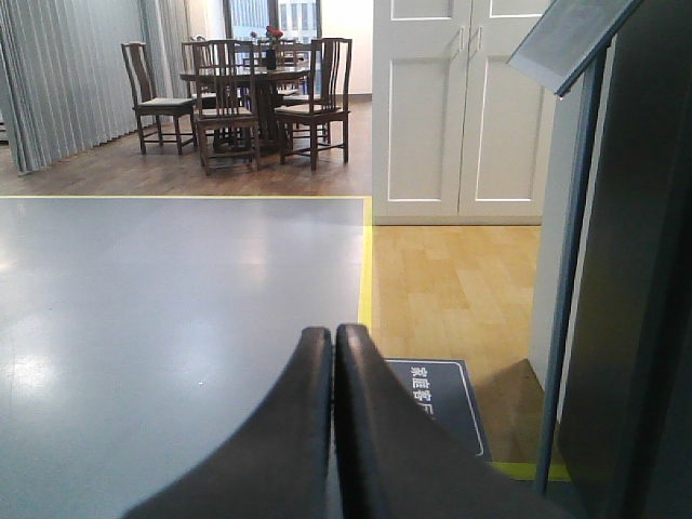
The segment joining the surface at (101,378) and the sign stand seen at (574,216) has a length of 154 centimetres.
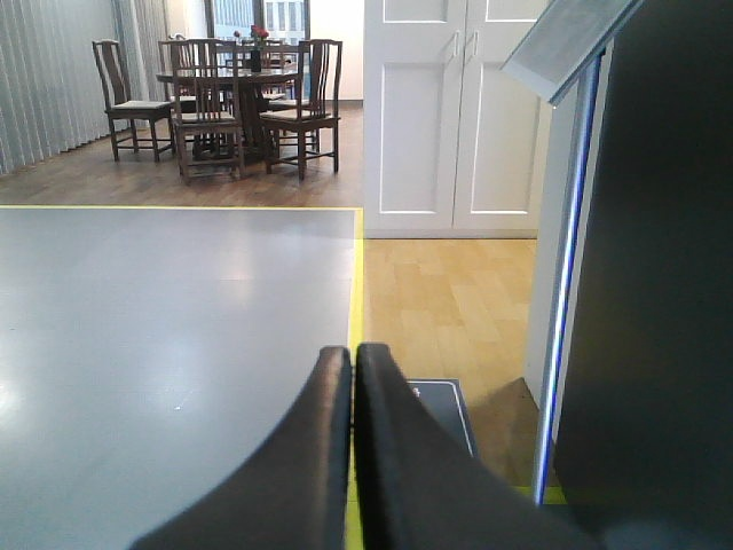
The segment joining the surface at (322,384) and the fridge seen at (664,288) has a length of 90 centimetres.
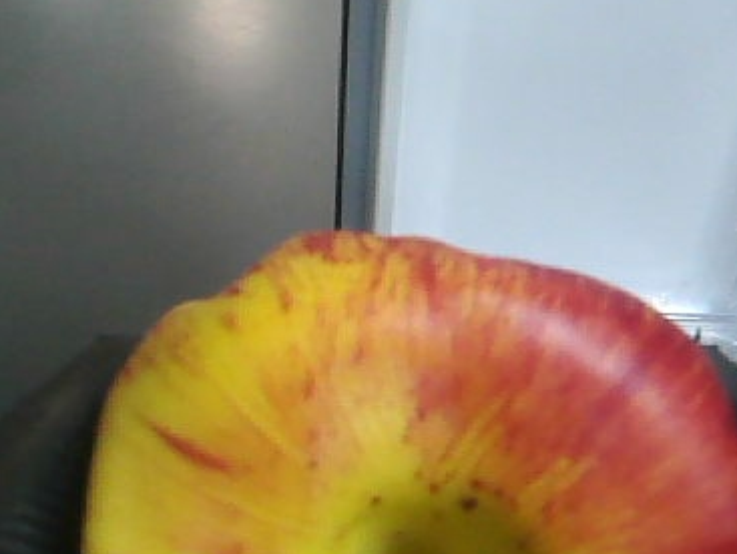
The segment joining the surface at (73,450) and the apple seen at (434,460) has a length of 3 centimetres.
